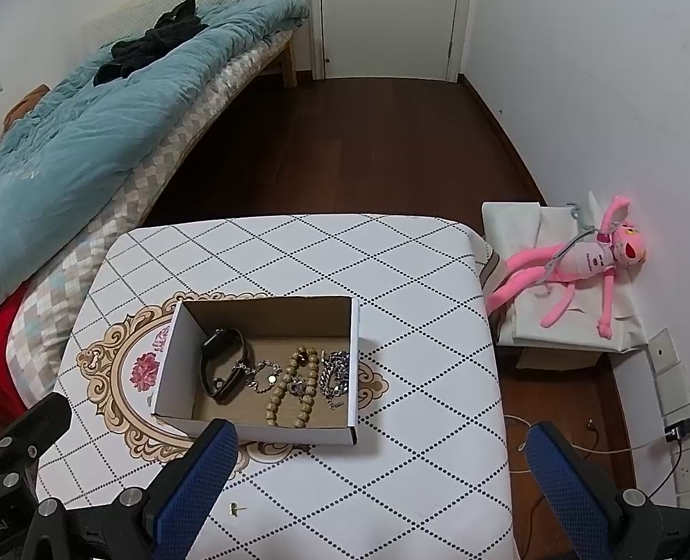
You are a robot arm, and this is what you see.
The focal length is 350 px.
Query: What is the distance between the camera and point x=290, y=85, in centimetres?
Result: Looks like 191.8 centimetres.
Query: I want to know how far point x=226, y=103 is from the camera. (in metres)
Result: Its depth is about 0.980 metres.
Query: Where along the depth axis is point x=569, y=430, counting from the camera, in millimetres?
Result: I'd say 644 millimetres.
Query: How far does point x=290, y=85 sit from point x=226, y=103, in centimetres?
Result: approx 114.1 centimetres
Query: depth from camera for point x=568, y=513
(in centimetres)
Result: Its depth is about 6.1 centimetres.
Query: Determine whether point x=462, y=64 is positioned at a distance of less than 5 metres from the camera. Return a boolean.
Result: true
